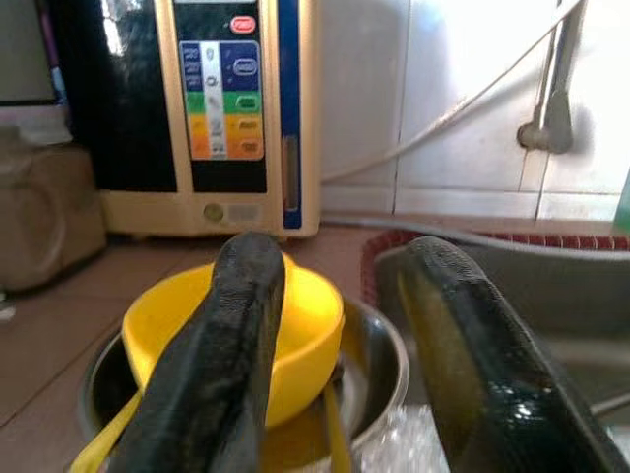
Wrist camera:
Operator: Which one is closer up, point [497, 330] or point [169, 223]?
Robot: Point [497, 330].
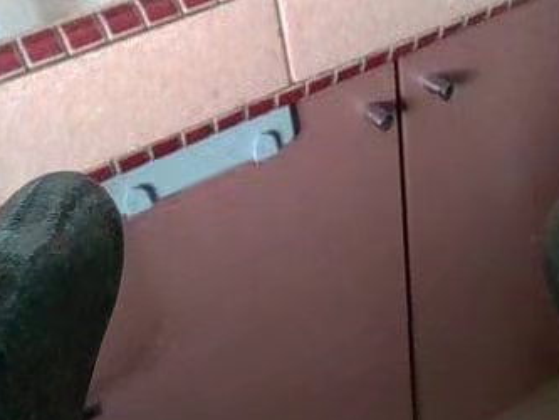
Operator: Which one is closer up, point [277, 326] or point [428, 407]?
Robot: Point [277, 326].
